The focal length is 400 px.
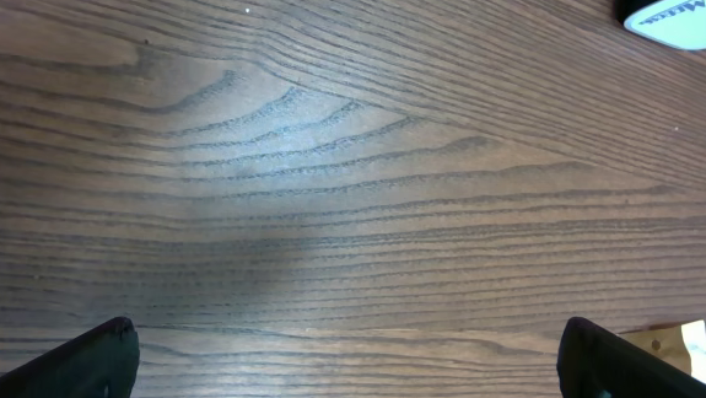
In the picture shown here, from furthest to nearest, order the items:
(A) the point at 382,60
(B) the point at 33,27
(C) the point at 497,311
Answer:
(C) the point at 497,311 → (A) the point at 382,60 → (B) the point at 33,27

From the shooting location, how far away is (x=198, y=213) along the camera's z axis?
179 millimetres

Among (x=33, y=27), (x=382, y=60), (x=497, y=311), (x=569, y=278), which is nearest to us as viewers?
(x=33, y=27)

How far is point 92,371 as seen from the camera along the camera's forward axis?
0.08 meters

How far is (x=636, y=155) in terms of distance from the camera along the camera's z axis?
291 mm

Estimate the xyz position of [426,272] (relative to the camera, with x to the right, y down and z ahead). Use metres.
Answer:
(0.043, 0.042, 0.233)

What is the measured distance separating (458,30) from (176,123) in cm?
15.5

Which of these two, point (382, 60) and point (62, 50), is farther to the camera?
point (382, 60)

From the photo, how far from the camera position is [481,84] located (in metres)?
0.23

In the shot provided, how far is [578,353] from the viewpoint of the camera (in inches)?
3.17

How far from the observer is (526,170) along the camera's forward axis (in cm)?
25.2

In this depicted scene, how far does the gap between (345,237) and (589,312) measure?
207 mm

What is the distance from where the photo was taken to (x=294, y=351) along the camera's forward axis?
207mm

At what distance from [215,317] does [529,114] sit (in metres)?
0.21

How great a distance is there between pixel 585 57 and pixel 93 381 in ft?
0.98

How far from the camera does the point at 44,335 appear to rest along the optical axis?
0.16 metres

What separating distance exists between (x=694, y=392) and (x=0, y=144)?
212 mm

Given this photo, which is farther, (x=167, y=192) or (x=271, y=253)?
(x=271, y=253)

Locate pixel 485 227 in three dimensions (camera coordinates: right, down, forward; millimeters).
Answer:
(81, 18, 246)

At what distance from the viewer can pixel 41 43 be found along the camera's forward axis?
0.486 feet

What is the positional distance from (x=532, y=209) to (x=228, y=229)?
0.617ft

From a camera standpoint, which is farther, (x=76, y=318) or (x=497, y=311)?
(x=497, y=311)

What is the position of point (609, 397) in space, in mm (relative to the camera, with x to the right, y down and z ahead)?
(46, 35, 72)
